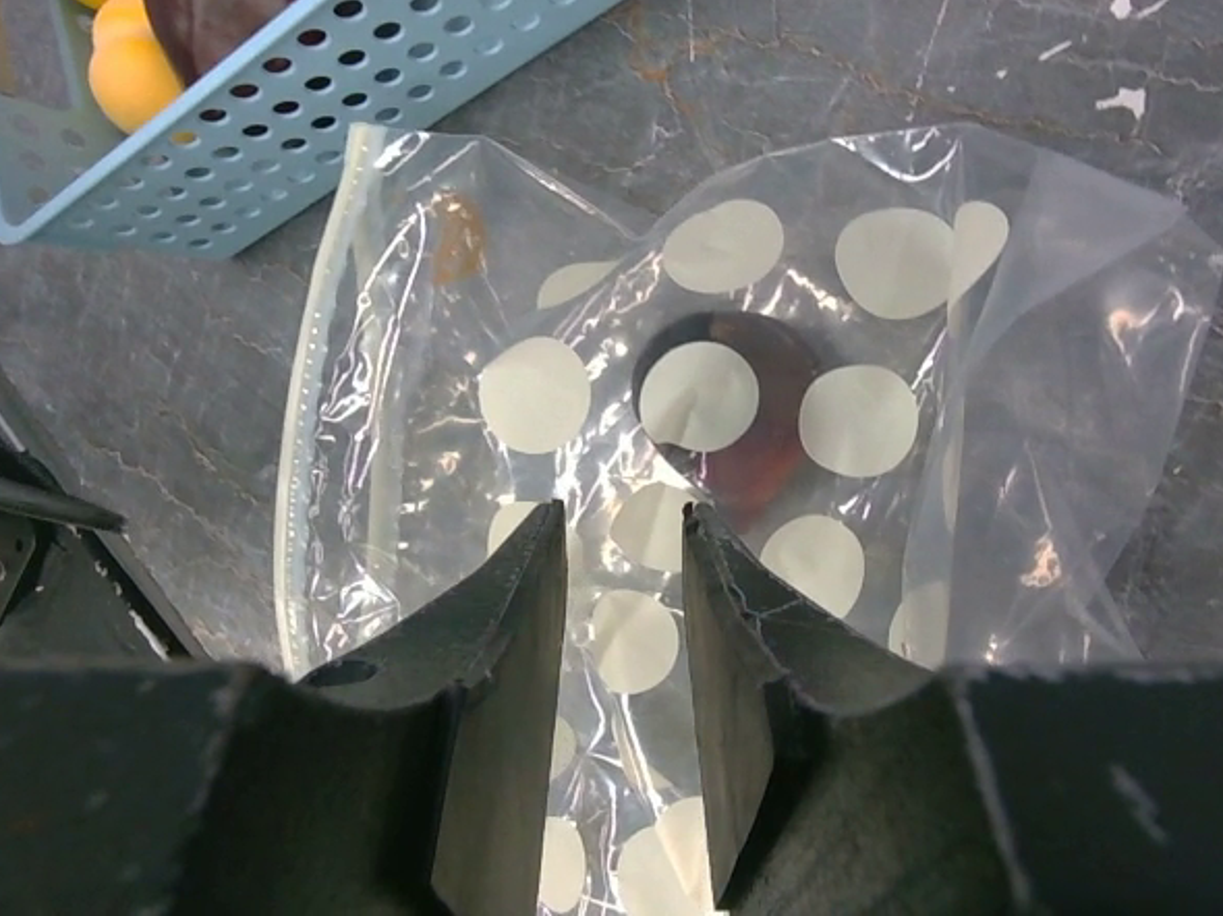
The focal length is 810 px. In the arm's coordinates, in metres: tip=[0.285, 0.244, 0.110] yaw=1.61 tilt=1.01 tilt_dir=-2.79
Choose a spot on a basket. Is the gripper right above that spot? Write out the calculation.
Basket: at (436, 9)
Going straight down, the gripper lands at: (717, 500)
Offset right in the picture ~ -0.084 m
Offset up in the picture ~ 0.140 m
Picture right, in the arm's axes = (cos(yaw), sin(yaw)) = (cos(1.61), sin(1.61)) = (-0.039, 0.999)
Picture up, in the arm's axes = (-sin(yaw), cos(yaw)) = (-0.999, -0.039)
Move = offset right * picture right + offset up * picture up = -0.084 * (-0.039, 0.999) + 0.140 * (-0.999, -0.039) = (-0.137, -0.089) m
Target = tip + move = (0.285, 0.244) + (-0.137, -0.089) = (0.148, 0.155) m
Distance to move = sqrt((-0.137)**2 + (-0.089)**2) = 0.163 m
Lined up (within 0.02 m)? 0.163 >= 0.02, so no
